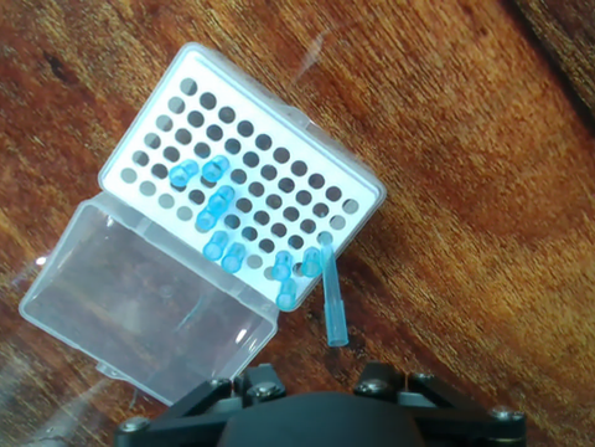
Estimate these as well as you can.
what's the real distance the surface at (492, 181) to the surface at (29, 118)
About 267 millimetres
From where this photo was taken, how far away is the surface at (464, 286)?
About 341 millimetres
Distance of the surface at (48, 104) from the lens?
About 322 millimetres
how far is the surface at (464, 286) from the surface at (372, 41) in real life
About 156 millimetres
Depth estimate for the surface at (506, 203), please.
About 325 millimetres
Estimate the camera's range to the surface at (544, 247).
About 331 millimetres
